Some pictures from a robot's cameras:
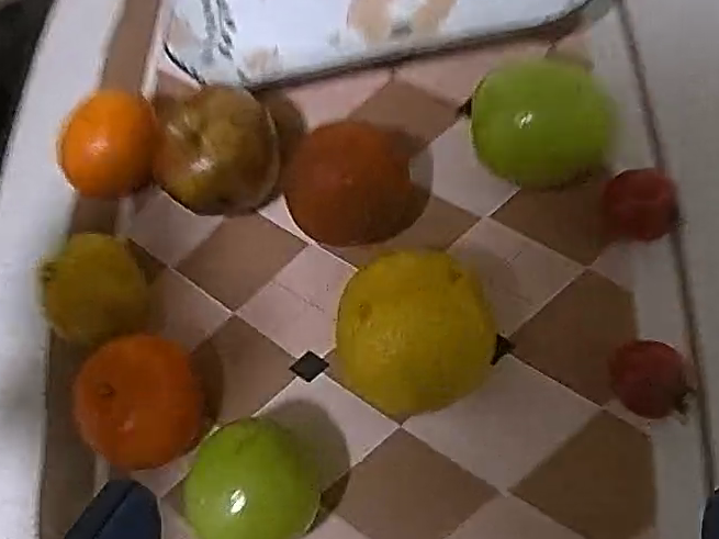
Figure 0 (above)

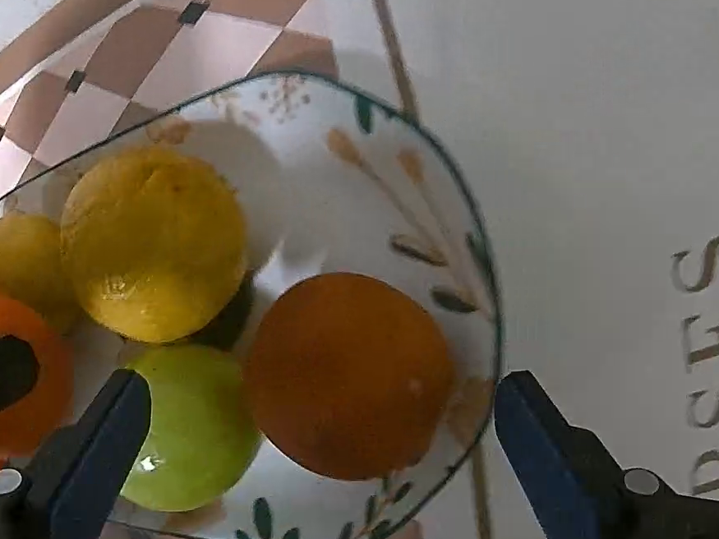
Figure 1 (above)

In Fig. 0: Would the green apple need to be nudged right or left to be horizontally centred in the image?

left

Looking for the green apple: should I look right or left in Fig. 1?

left

